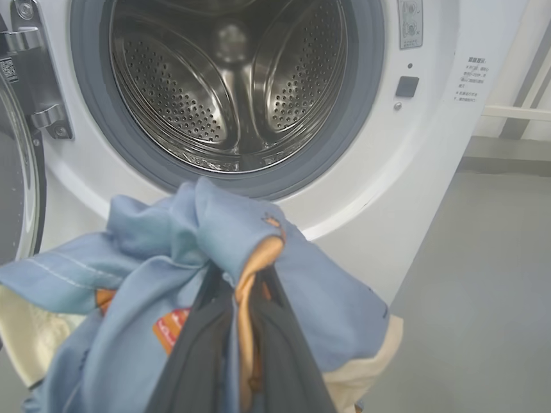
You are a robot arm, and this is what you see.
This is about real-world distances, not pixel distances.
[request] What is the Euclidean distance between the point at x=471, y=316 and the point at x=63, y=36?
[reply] Roughly 81.7 cm.
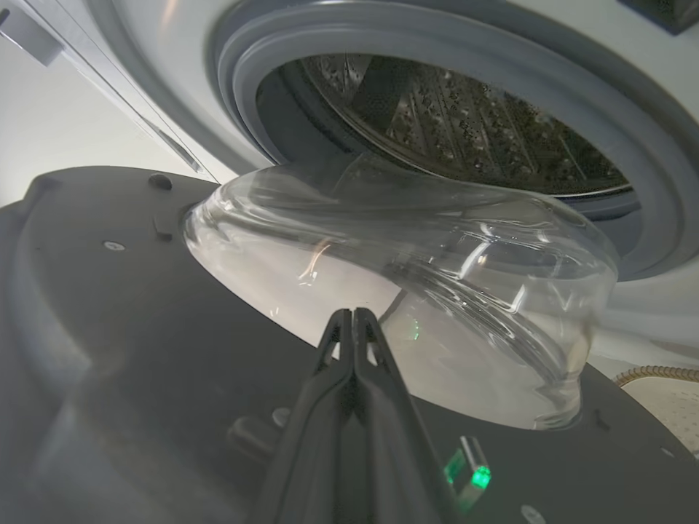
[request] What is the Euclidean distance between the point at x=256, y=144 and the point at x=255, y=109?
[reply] Roughly 4.9 cm.
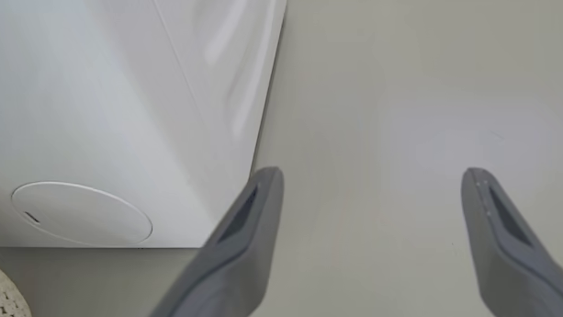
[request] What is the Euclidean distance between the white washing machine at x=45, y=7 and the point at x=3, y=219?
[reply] Roughly 26.5 cm.
